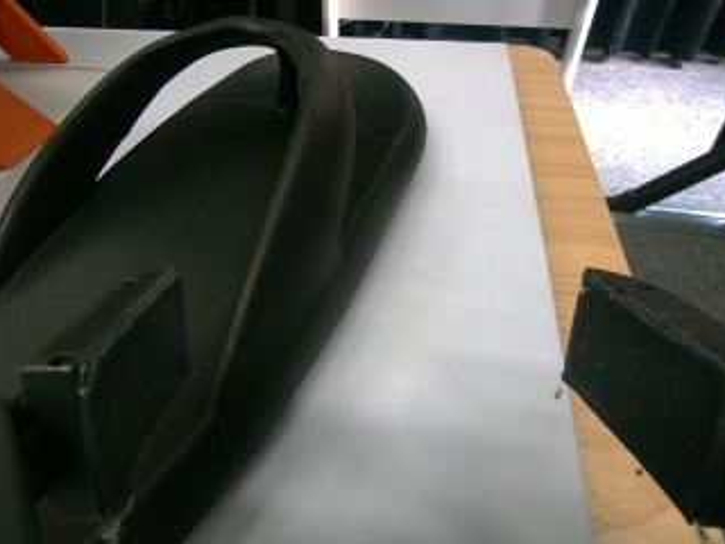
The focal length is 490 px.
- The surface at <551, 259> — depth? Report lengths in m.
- 0.214 m
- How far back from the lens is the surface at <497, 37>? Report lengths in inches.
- 70.5 in
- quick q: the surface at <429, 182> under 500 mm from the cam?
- yep
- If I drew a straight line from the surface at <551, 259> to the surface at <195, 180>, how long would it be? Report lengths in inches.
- 5.9 in
